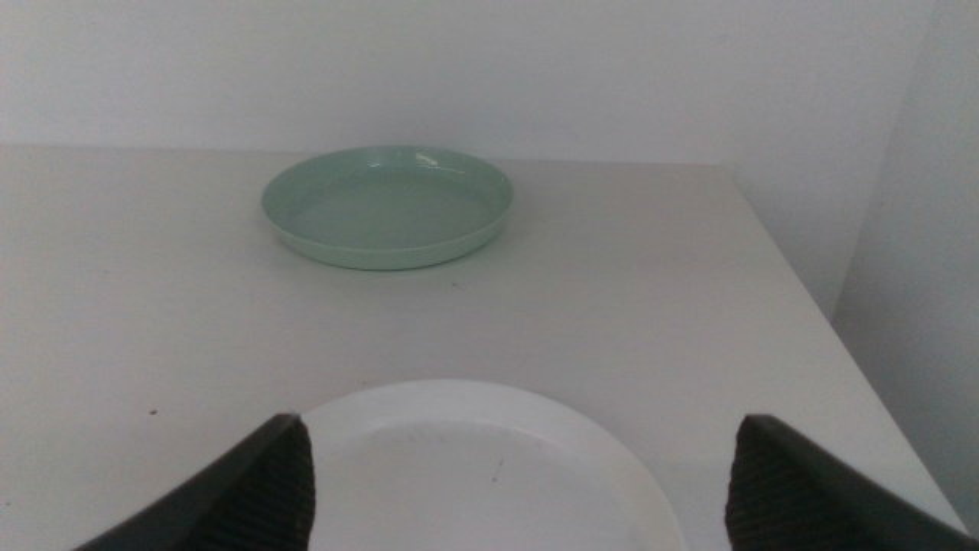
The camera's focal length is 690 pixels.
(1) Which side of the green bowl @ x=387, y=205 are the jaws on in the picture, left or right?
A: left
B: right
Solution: B
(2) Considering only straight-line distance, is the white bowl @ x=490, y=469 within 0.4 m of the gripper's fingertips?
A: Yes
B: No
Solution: A
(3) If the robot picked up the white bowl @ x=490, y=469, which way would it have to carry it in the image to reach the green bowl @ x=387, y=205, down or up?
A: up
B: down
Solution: A
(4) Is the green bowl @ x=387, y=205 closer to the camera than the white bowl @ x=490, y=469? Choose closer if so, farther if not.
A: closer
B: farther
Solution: B
